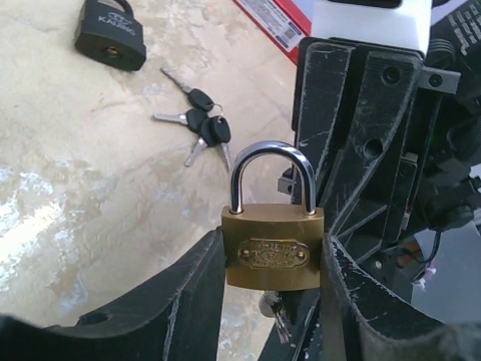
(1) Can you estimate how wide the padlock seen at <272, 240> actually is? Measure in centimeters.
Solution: 3.6 cm
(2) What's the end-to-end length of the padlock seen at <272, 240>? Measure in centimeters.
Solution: 5.4 cm
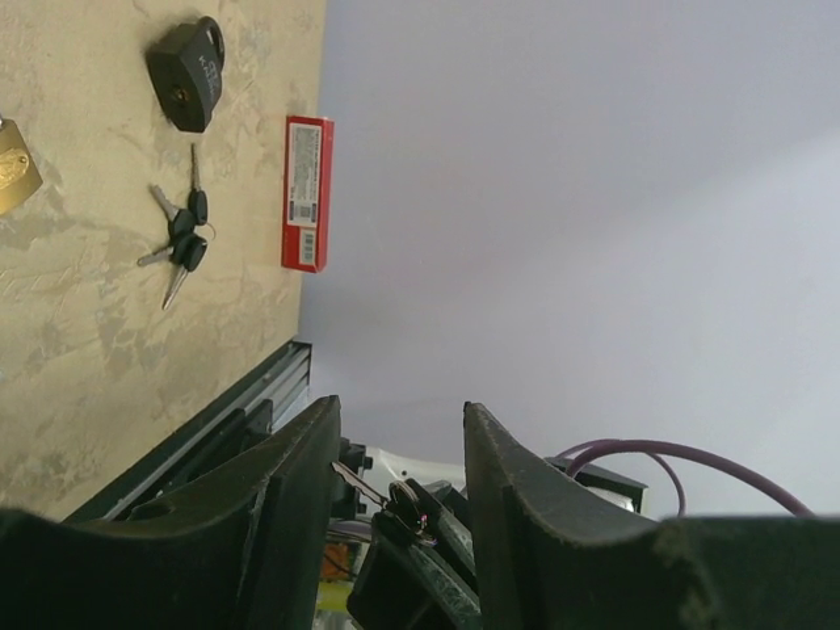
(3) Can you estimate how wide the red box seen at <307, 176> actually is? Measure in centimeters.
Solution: 5.4 cm
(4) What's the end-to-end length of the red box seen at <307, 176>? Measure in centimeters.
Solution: 18.2 cm
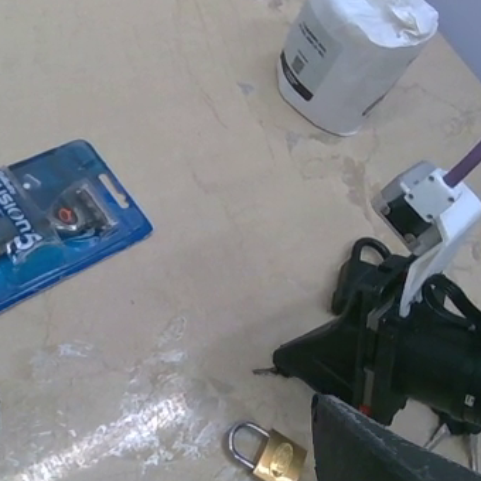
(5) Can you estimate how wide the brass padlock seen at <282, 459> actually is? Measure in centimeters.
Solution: 3.4 cm
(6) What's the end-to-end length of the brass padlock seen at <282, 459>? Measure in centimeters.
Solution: 5.6 cm
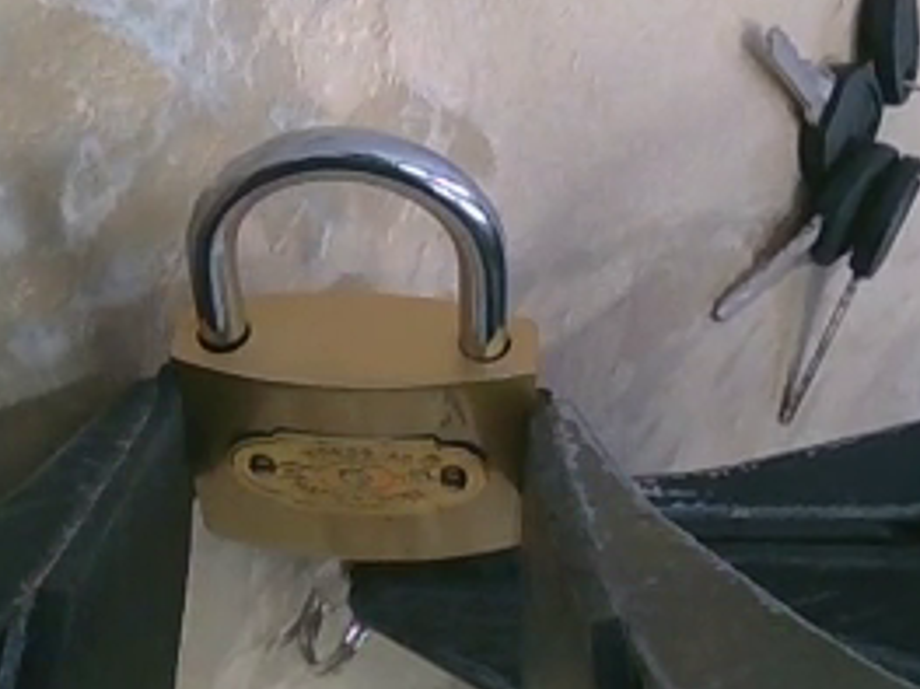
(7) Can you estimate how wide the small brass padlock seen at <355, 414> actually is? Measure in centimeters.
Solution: 3.7 cm
